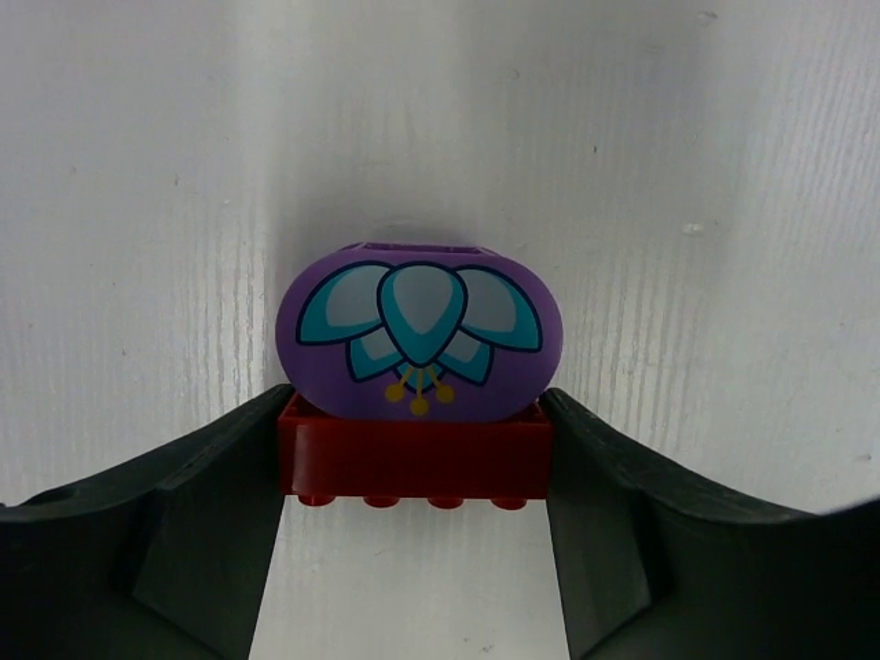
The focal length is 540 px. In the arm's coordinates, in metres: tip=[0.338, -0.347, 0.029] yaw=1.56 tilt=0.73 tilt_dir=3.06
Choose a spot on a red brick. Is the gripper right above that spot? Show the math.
Red brick: pixel (413, 464)
Spot straight below the gripper: (414, 399)
Offset right in the picture: about -0.001 m
Offset up in the picture: about -0.007 m
Picture right, in the arm's axes = (cos(yaw), sin(yaw)) = (cos(1.56), sin(1.56)) = (0.011, 1.000)
Picture up, in the arm's axes = (-sin(yaw), cos(yaw)) = (-1.000, 0.011)
Move = offset right * picture right + offset up * picture up = -0.001 * (0.011, 1.000) + (-0.007) * (-1.000, 0.011) = (0.007, -0.001) m
Target = tip + move = (0.338, -0.347) + (0.007, -0.001) = (0.345, -0.348) m
Distance to move = sqrt(0.007^2 + (-0.001)^2) = 0.007 m
Lined up (within 0.02 m)? 0.007 < 0.02, so yes
